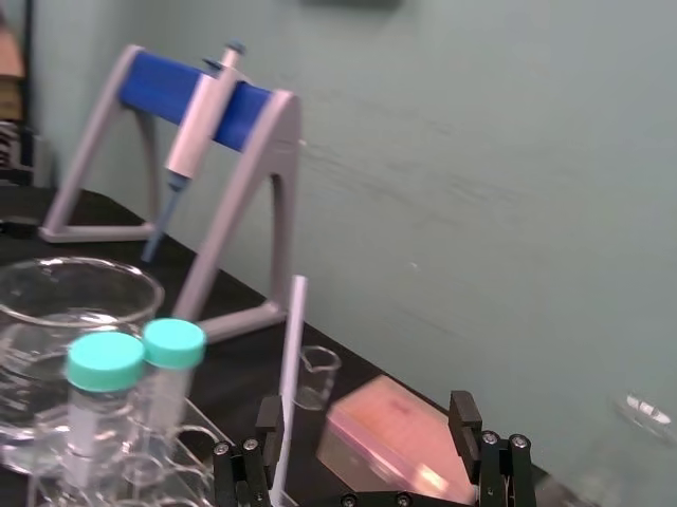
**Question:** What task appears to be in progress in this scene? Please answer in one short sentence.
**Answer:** A robotic gripper appears to be handling a thin white rod at a laboratory bench.

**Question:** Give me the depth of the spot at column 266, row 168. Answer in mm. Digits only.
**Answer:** 412

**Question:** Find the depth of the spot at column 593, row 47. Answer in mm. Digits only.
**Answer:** 565

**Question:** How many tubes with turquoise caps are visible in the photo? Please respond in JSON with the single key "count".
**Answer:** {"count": 2}

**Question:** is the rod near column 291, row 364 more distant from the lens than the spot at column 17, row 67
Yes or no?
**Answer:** No.

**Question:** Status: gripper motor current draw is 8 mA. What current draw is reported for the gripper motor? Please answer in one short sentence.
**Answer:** The reported gripper motor current draw is 8 mA.

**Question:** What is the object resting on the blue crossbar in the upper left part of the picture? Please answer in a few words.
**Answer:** A laboratory pipette.

